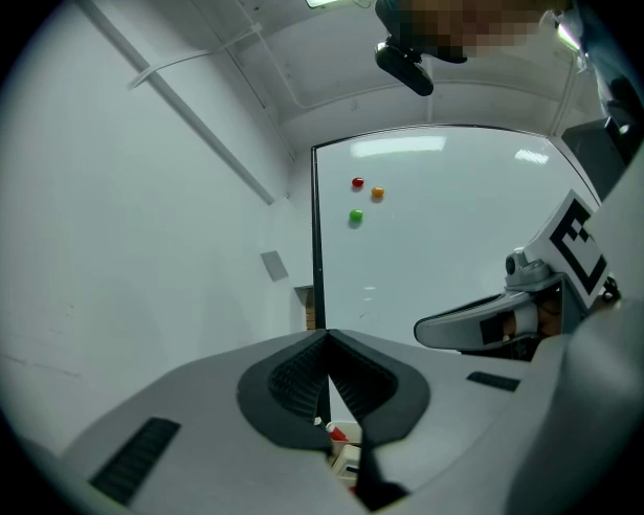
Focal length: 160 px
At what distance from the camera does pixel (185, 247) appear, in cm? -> Estimated at 58.2 centimeters.
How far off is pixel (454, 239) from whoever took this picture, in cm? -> Approximately 24.3 centimeters.
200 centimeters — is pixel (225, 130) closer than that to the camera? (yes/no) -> yes
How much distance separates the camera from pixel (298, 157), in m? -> 1.723 meters from the camera.
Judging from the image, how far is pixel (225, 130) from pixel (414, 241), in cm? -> Approximately 125.6 centimeters.
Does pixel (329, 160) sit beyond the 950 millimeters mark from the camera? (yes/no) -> no
